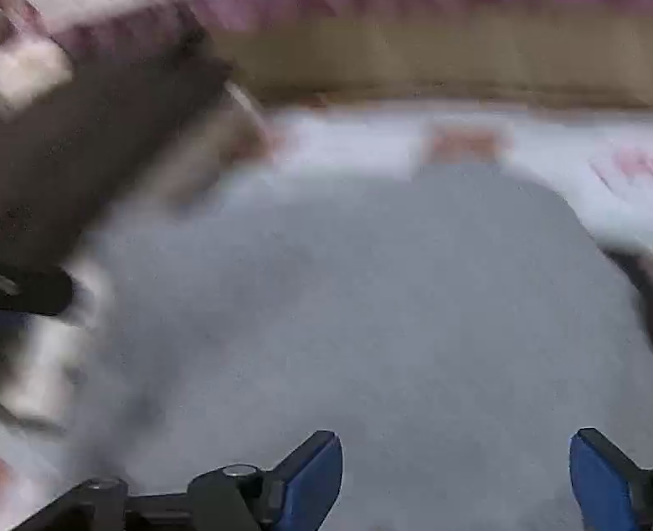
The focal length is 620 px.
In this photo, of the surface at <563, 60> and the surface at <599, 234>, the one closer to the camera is the surface at <599, 234>.
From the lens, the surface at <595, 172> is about 0.397 m away.
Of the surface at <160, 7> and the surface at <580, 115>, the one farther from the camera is the surface at <160, 7>.
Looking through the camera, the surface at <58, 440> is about 0.372 m away.
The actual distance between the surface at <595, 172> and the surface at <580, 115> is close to 0.084 m.
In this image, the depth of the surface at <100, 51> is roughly 0.780 m.
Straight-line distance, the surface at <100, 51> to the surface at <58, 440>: 0.586 m.
